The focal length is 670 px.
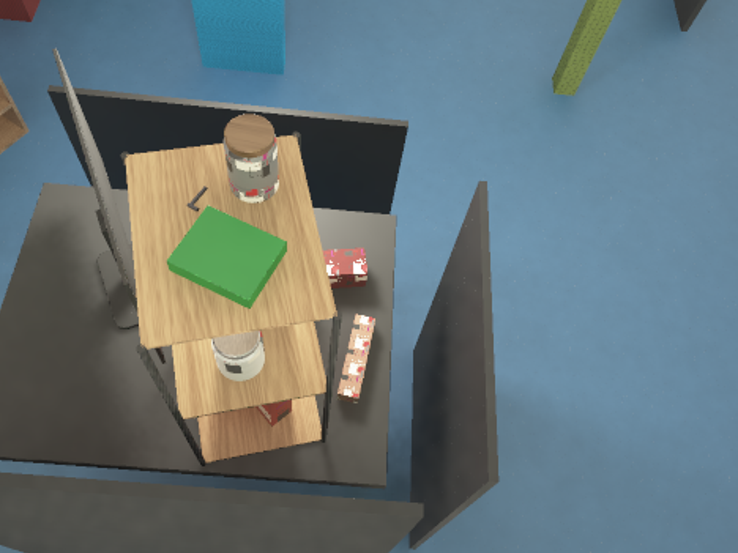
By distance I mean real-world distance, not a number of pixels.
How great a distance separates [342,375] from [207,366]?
0.392 m

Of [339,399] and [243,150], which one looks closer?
[243,150]

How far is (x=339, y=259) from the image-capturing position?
1.605 meters

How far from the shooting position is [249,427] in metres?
1.449

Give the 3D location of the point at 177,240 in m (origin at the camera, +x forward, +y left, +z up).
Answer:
(0.941, 0.270, 0.051)

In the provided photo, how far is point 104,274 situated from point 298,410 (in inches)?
22.59

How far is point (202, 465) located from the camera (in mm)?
1398

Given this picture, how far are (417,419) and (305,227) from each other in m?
1.472

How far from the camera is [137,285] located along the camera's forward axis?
2.956 feet

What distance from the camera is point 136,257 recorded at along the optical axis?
3.024 feet

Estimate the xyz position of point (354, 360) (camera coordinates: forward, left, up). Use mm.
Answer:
(1515, 35, -190)

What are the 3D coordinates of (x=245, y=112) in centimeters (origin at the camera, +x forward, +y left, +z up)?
(175.2, 32.3, 42.7)

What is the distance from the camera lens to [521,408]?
2492 millimetres

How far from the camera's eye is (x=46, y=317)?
153.6 centimetres

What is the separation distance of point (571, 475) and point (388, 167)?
1.308 m

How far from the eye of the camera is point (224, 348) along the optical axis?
108.3cm

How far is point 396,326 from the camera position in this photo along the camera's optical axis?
2.609m

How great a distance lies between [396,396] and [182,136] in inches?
47.57

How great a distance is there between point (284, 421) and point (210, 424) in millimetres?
160
